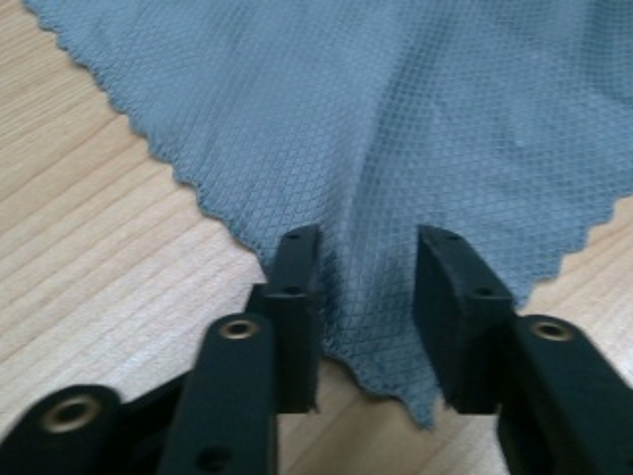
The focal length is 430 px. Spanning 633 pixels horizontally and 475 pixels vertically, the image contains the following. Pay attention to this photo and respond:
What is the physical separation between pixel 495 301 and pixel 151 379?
8.0 cm

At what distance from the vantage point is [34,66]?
15.4cm

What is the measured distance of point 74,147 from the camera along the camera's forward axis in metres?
0.137

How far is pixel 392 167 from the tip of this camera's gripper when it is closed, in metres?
0.028

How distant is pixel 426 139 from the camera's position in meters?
0.124

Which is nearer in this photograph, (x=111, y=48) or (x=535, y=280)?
(x=535, y=280)

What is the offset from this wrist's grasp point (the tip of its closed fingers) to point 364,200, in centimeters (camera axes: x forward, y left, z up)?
(-0.4, 0.0, 1.7)

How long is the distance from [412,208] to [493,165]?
3.0 centimetres

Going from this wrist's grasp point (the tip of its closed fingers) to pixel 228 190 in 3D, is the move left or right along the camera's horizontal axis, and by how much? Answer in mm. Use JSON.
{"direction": "left", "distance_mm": 35}

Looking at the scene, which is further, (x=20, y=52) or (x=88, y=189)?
(x=20, y=52)

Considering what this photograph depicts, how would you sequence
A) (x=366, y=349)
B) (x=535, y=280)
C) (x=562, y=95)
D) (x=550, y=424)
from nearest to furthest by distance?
(x=550, y=424), (x=366, y=349), (x=535, y=280), (x=562, y=95)

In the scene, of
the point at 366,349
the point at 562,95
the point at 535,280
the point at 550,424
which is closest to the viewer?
the point at 550,424

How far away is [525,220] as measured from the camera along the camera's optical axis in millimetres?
103

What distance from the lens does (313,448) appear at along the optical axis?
3.78 inches

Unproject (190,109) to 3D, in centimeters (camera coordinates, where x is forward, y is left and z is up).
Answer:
(13.4, 3.9, 4.0)

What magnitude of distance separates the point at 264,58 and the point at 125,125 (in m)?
0.052

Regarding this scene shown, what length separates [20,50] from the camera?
0.158 meters

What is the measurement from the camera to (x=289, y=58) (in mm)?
151

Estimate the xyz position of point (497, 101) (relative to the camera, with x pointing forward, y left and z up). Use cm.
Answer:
(13.6, -5.8, 4.4)

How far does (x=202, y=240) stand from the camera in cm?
12.1

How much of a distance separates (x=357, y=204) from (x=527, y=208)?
0.140 ft

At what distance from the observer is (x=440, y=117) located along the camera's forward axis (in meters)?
0.131

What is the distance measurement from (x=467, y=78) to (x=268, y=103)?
0.223 ft

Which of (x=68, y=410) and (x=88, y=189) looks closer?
(x=68, y=410)

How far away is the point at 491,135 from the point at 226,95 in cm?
8.4

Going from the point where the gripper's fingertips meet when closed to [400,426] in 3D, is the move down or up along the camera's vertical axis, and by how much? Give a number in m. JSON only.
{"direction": "down", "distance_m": 0.036}

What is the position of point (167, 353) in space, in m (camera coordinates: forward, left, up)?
(0.107, 0.037, -0.029)
